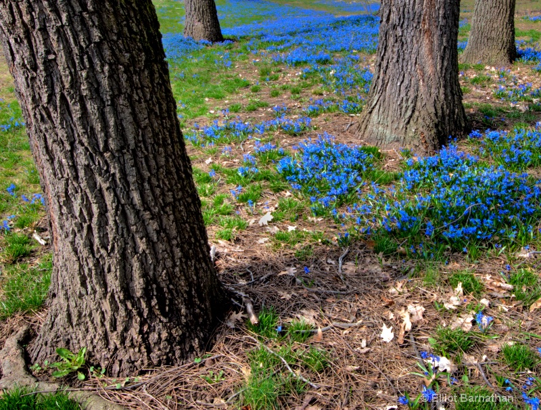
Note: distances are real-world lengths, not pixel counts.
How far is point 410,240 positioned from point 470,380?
4.77 ft

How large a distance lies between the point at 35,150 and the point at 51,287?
98 cm

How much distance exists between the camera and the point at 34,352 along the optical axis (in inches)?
102

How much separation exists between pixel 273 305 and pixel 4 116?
8180mm

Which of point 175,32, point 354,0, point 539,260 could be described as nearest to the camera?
point 539,260

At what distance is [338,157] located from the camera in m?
5.11

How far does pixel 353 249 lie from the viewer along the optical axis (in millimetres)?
3707

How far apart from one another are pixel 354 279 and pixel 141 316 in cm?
179

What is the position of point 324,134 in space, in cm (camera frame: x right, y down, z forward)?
(86, -112, 612)

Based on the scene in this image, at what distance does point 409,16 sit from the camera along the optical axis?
4.95 metres

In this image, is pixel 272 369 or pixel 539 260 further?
pixel 539 260

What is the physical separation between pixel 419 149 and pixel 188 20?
46.6 feet

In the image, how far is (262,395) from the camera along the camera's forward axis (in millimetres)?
2264

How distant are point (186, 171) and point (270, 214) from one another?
194 cm

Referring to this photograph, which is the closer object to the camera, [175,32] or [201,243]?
[201,243]

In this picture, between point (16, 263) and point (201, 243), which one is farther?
point (16, 263)

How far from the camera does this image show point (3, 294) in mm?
3252

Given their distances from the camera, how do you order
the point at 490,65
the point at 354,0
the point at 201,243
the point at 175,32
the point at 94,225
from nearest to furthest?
the point at 94,225 → the point at 201,243 → the point at 490,65 → the point at 175,32 → the point at 354,0

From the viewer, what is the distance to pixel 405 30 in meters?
5.02

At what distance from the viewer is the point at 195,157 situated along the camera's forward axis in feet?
19.5

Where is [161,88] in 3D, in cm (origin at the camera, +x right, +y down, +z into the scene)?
(-63, -67, 222)

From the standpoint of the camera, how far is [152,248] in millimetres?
2348

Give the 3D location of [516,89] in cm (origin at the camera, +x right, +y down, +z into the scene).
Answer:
(484, -226, 755)
